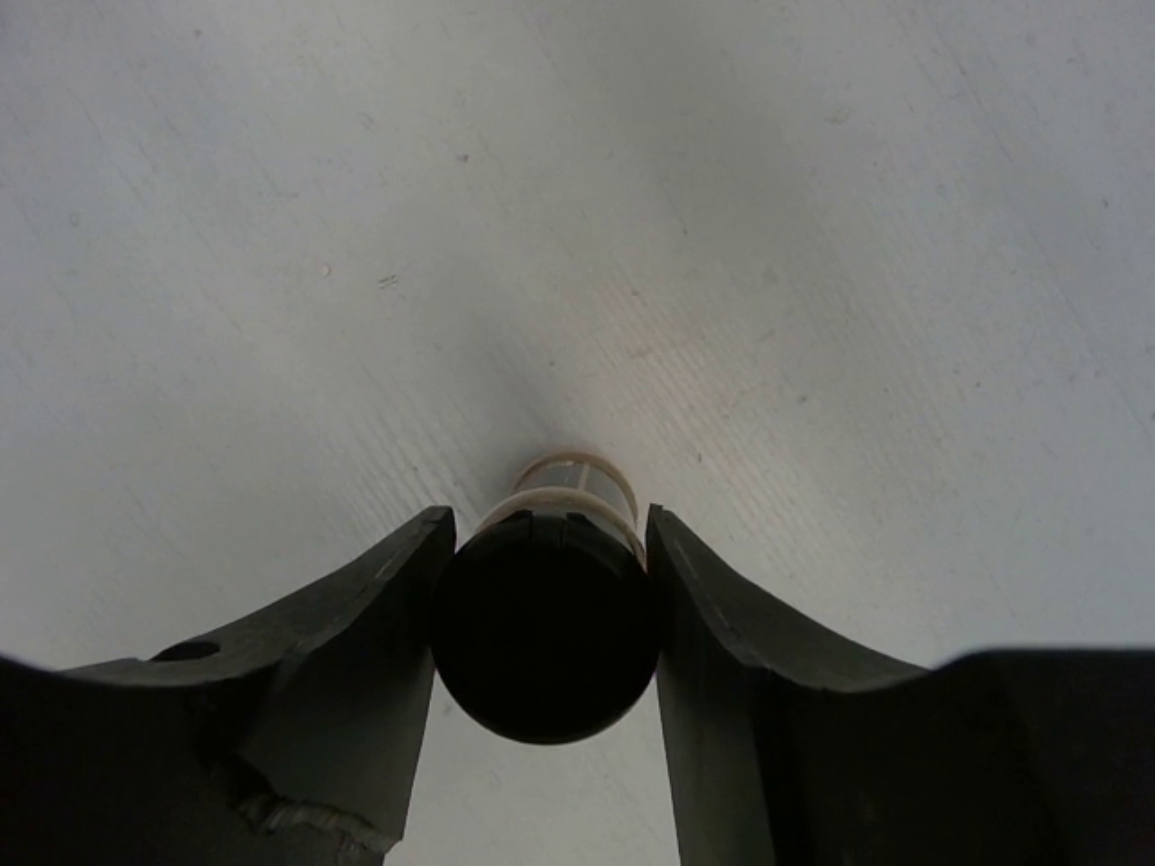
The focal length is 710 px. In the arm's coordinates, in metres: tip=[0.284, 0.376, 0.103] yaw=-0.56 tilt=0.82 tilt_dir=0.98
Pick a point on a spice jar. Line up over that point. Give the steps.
Spice jar: pixel (542, 634)
Going straight down, the gripper lands at: (548, 522)
Gap right in the picture ≈ -0.002 m
Gap up in the picture ≈ -0.016 m
Picture right, in the arm's axes = (cos(yaw), sin(yaw)) = (cos(-0.56), sin(-0.56)) = (0.847, -0.531)
Picture up, in the arm's axes = (-sin(yaw), cos(yaw)) = (0.531, 0.847)
Move = gap right × picture right + gap up × picture up = -0.002 × (0.847, -0.531) + (-0.016) × (0.531, 0.847) = (-0.010, -0.012) m
Target = tip + move = (0.284, 0.376) + (-0.010, -0.012) = (0.274, 0.364) m
Length of the move = √((-0.010)² + (-0.012)²) = 0.016 m
Lined up before moving (within 0.02 m)? 0.016 < 0.02, so yes
